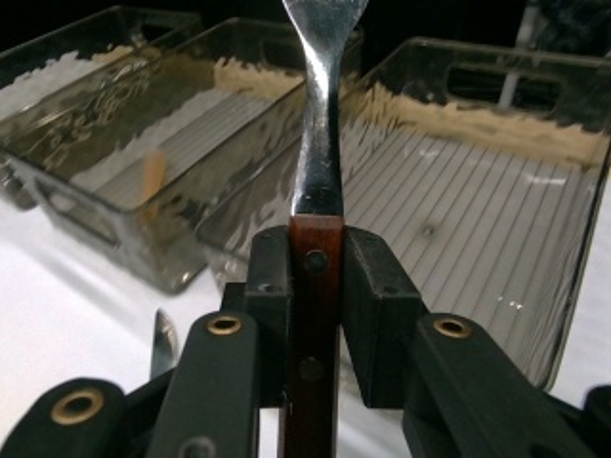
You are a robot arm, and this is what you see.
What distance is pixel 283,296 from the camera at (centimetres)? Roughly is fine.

Looks like 7 cm.

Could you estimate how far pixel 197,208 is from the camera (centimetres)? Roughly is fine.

Somewhere near 25 cm.

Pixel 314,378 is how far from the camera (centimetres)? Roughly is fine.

Maybe 9 cm.

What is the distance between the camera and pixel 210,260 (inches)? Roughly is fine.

It's roughly 8 in from the lens.

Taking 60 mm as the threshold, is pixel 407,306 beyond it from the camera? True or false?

true

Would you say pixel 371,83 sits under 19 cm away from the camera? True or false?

false

